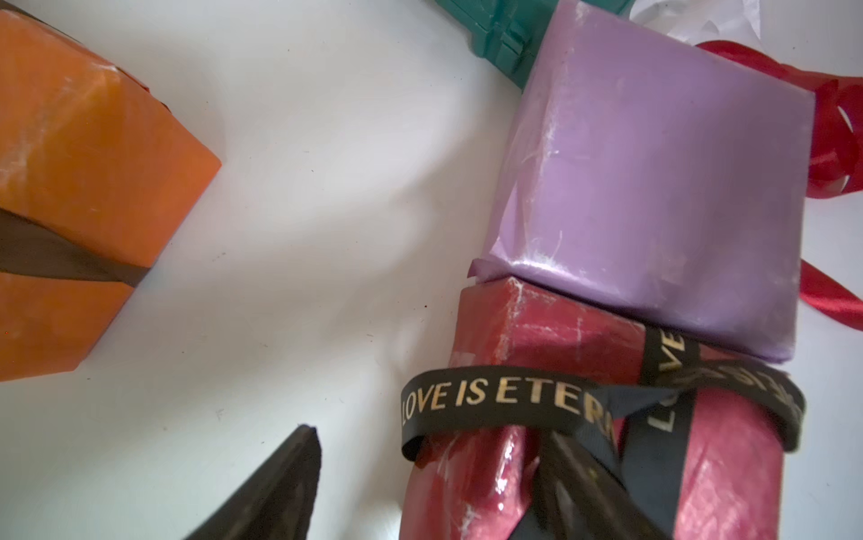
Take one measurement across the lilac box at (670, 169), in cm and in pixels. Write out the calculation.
Physical size ≈ 13.1 cm
Edges: (630, 315), (703, 51)
Size in the image = sqrt((703 - 630)^2 + (315 - 51)^2) = 274 px
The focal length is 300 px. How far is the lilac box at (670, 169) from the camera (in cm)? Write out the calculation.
Depth = focal length * physical size / size in the image = 300 * 13.1 / 274 = 14.3 cm
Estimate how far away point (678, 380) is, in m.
0.114
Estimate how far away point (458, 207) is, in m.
0.205
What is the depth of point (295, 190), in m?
0.194
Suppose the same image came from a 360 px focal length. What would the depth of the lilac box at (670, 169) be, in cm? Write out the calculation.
Depth = focal length * physical size / size in the image = 360 * 13.1 / 274 = 17.2 cm
